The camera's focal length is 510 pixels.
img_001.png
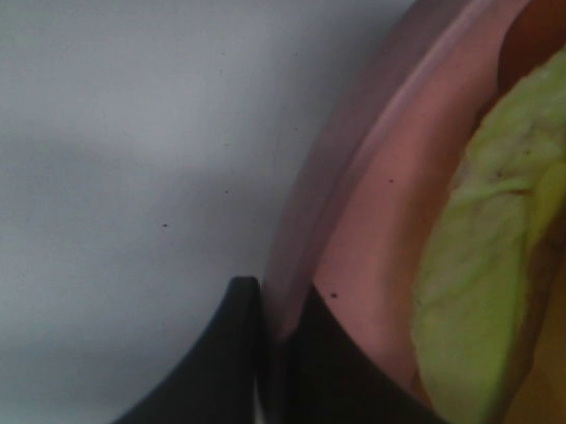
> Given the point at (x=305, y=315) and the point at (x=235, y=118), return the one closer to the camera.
The point at (x=305, y=315).
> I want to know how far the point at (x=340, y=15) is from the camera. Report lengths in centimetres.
~20.5 centimeters.
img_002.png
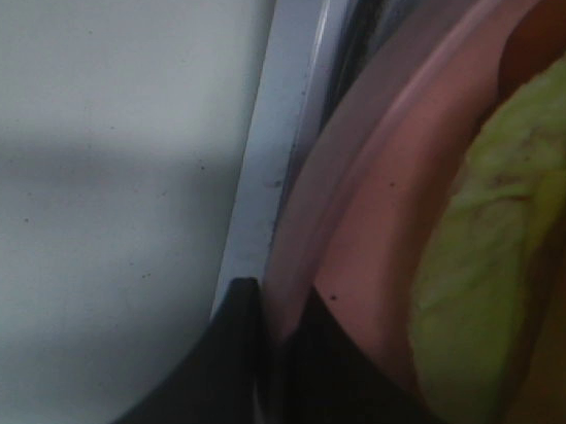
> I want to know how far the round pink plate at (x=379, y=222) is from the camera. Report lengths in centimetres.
~12.3 centimeters.
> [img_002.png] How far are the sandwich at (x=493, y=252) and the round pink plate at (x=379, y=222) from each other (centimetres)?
~3.1 centimeters.
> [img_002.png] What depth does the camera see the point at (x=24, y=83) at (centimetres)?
~15.0 centimeters.
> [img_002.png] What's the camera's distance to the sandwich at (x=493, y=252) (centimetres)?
~13.0 centimeters.
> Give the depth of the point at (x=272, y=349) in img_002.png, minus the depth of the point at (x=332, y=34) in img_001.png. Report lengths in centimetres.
-10.6 centimeters.
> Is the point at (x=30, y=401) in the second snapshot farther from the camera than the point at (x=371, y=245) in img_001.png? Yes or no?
Yes.
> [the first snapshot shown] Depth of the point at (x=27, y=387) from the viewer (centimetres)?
~19.0 centimeters.
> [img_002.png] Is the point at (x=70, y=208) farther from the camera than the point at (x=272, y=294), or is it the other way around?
The point at (x=70, y=208).
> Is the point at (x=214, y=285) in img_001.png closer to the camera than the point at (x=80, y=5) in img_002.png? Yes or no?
No.
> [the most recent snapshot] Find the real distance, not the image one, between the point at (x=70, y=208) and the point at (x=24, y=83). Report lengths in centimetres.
~4.1 centimeters.
